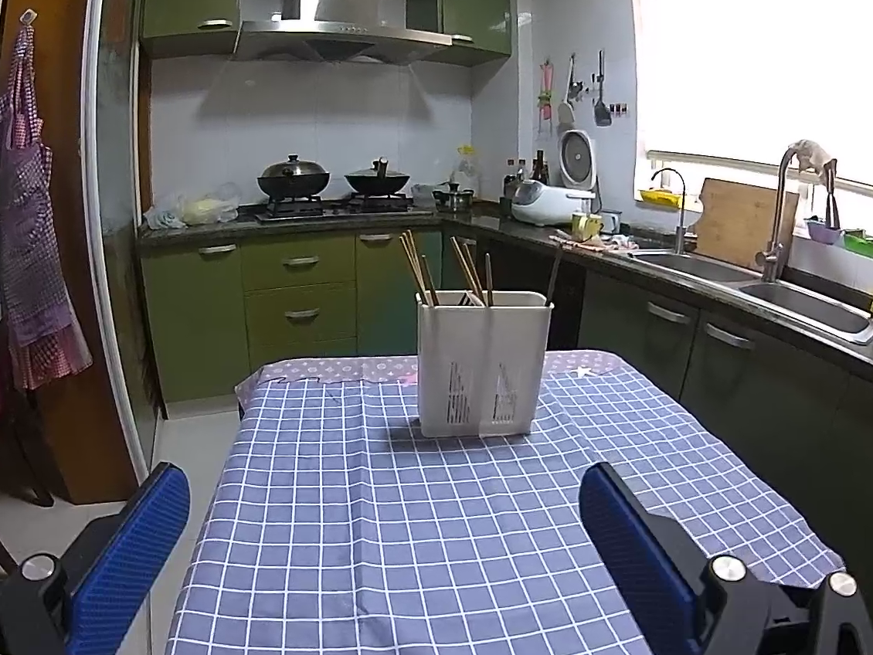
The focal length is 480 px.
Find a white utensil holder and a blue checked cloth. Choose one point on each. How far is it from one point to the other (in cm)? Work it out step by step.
White utensil holder: at (479, 358), depth ~ 50.5 cm
Blue checked cloth: at (393, 602), depth ~ 31.9 cm
Offset in the image plane ~ 20.1 cm
Depth offset = 50.5 - 31.9 = 18.6 cm
Total distance = sqrt(offset in the image plane**2 + depth offset**2) = sqrt(20.1**2 + 18.6**2) = 27.4 cm
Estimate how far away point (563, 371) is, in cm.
71.6
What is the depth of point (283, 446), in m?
0.52
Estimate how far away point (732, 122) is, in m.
1.19
